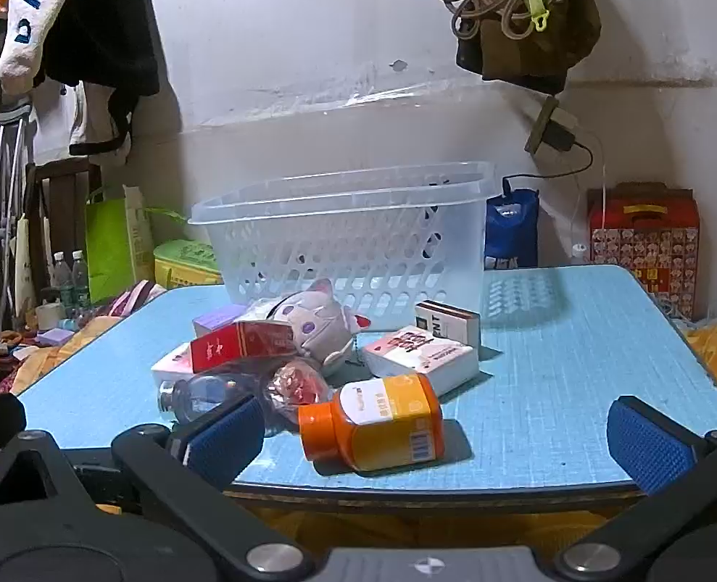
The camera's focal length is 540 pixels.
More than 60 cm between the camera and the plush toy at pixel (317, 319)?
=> Nope
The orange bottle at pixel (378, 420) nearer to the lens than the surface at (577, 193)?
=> Yep
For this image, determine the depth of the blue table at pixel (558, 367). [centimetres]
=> ~38.0 cm
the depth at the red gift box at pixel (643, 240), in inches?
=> ~43.1 in
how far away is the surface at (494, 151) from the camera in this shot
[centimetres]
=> ~118.5 cm
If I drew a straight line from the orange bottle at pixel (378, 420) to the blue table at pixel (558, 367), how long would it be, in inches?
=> ~6.6 in
